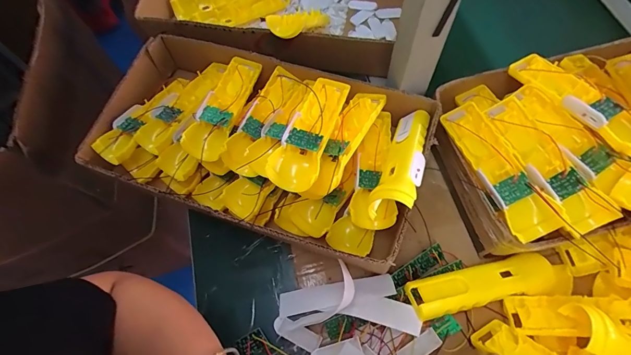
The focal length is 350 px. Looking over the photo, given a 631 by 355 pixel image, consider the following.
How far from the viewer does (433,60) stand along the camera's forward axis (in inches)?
15.48

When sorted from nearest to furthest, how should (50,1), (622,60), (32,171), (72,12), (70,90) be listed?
(622,60), (32,171), (50,1), (72,12), (70,90)

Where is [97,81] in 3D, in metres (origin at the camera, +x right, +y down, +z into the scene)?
(-0.588, -0.258, 0.931)

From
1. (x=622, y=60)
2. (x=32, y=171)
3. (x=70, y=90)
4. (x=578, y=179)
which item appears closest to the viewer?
(x=578, y=179)

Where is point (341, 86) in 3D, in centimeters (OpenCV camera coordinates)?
(3.2, -11.0, 42.0)

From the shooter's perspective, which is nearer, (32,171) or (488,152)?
(488,152)

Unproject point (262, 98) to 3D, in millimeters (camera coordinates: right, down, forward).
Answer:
(-66, -98, 428)

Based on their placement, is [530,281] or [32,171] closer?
[530,281]

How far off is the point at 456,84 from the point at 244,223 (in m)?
0.316

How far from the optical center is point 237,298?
1.372 ft

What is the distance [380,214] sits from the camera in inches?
15.02

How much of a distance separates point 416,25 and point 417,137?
119mm

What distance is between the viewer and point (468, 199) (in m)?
0.409

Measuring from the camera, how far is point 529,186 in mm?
354

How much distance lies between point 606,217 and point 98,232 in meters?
0.865

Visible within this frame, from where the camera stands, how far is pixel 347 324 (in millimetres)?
379

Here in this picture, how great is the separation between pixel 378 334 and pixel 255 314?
0.473ft

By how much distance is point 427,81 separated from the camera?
1.380 feet

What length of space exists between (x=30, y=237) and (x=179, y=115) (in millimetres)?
299

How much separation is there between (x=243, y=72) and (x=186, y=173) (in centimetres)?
15.8

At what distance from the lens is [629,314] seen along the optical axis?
354 mm

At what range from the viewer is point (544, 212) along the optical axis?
1.170 feet

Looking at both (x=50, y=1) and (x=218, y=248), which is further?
(x=50, y=1)
